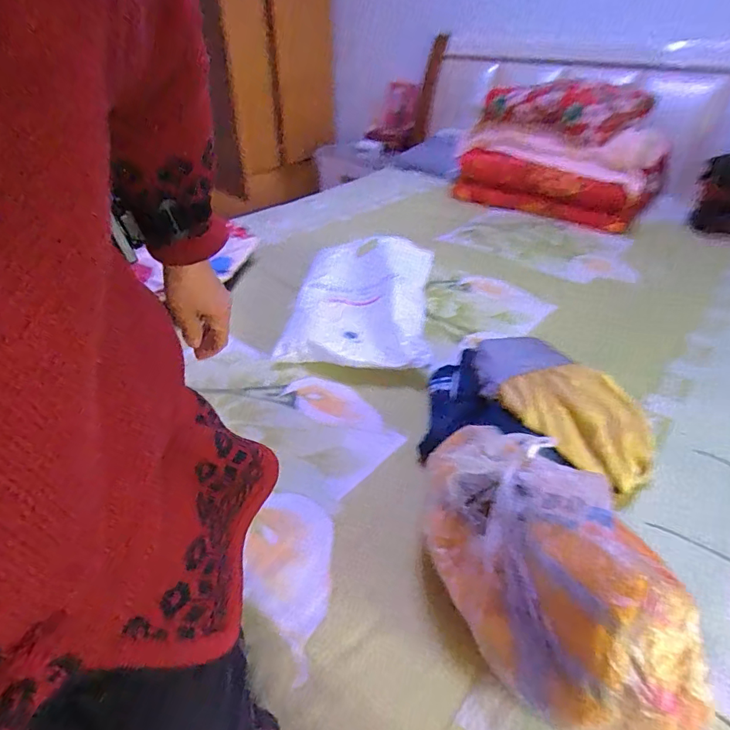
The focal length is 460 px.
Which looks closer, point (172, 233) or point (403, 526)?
point (172, 233)

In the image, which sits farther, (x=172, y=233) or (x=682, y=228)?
(x=682, y=228)

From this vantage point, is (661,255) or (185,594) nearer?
(185,594)

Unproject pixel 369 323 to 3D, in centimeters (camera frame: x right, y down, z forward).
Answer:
(0.9, -8.0, 87.9)

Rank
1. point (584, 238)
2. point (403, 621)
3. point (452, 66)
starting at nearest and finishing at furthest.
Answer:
point (403, 621), point (584, 238), point (452, 66)

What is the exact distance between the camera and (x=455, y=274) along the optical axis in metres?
1.191

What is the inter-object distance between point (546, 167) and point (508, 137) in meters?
0.160

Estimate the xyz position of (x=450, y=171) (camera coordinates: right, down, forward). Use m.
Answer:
(0.315, -0.716, 1.670)

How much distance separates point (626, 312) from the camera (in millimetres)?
1137

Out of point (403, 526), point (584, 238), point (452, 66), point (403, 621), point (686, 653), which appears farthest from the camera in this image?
point (452, 66)

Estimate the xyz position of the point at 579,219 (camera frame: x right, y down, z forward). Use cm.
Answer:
(68.6, -46.8, 146.1)

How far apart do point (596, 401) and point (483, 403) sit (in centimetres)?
16.0

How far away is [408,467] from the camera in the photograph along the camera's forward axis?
2.218ft

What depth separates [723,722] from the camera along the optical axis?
44.0 centimetres

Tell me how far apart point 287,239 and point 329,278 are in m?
0.357

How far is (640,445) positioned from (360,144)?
187.2cm

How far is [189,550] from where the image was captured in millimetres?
386

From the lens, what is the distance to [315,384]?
32.63 inches

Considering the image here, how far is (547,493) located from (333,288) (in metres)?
0.636

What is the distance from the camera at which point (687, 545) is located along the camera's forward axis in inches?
22.77

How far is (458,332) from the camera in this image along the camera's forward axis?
37.84 inches

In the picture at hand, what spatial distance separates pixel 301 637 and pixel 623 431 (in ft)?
1.621

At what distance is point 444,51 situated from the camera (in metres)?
1.786
